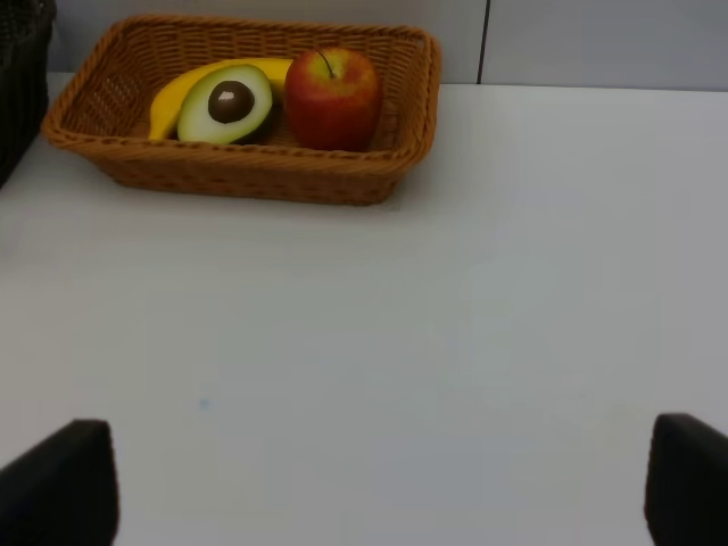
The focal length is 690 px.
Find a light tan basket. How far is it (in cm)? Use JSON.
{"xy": [245, 171], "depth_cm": 53.8}
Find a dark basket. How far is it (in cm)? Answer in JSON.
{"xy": [17, 68], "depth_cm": 54.1}
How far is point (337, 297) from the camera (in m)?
0.507
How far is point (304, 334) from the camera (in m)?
0.483
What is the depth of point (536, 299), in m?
0.511
